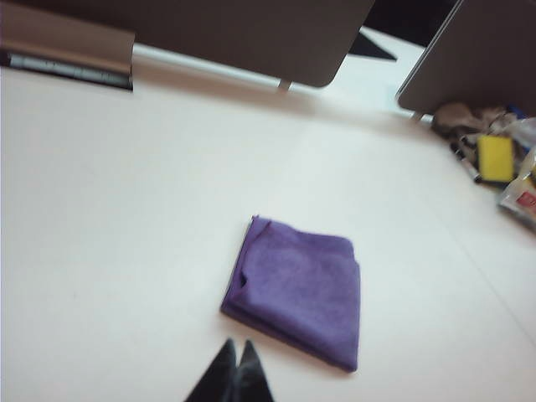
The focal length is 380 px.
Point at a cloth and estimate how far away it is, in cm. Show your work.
Pixel: (297, 289)
Edges: (235, 266), (359, 309)
Size in pixels = sqrt((359 - 235)**2 + (309 - 266)**2) = 131 px
True size ~ 14.7 cm
Depth = focal length * true size / size in pixels = 380 * 14.7 / 131 = 42.6 cm
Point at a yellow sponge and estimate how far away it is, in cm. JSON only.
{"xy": [496, 158], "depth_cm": 86.5}
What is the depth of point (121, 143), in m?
0.508
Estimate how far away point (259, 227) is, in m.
0.463
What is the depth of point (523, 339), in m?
0.530
